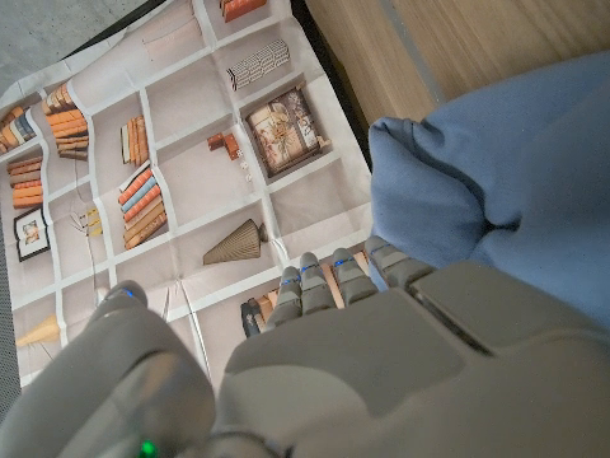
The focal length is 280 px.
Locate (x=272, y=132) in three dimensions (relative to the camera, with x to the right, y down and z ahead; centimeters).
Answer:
(-6.8, -17.5, 56.5)

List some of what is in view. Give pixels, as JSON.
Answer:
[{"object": "blue cloth", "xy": [547, 177]}]

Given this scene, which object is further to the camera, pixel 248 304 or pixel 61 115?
pixel 61 115

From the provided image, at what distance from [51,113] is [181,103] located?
0.356 metres

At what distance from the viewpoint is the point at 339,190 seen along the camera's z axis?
520 mm

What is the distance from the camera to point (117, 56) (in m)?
0.622

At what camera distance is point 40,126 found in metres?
0.645

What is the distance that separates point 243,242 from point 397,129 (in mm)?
360

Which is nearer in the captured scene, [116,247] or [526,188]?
[526,188]

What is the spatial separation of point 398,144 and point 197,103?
0.536 meters

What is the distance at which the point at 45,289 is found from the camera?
55.9cm

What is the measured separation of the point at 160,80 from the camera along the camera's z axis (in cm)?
65.6

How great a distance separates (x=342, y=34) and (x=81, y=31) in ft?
2.983

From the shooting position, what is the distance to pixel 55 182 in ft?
2.005

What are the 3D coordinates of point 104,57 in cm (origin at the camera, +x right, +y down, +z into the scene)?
(-48.7, -38.3, 63.2)

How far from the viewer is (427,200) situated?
219 millimetres

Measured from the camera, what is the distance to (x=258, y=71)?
0.610m
